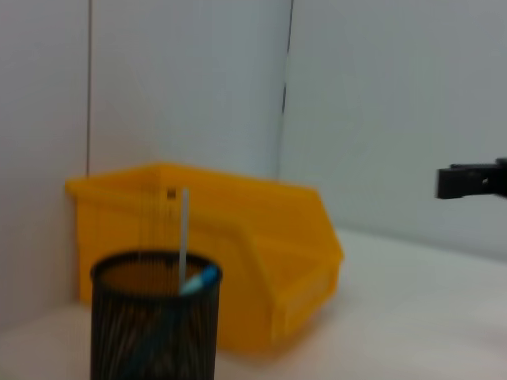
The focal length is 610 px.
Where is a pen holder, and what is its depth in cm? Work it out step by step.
Pixel: (153, 349)
Opposite edges: (92, 329), (216, 331)
Span in the image = sqrt((216 - 92)**2 + (331 - 329)**2) = 124 px
Physical span ~ 7.4 cm
Distance = focal length * physical span / span in the image = 610 * 7.4 / 124 = 36.4 cm
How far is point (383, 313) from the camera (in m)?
0.582
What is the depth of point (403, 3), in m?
0.784
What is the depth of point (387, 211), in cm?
83.3
